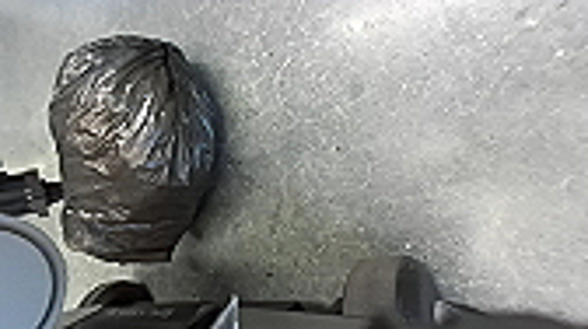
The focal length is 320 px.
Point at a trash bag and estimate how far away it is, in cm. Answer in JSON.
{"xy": [131, 148], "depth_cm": 40.0}
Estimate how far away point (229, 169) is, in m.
0.519
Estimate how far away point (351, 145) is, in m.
0.404
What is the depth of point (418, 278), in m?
0.308
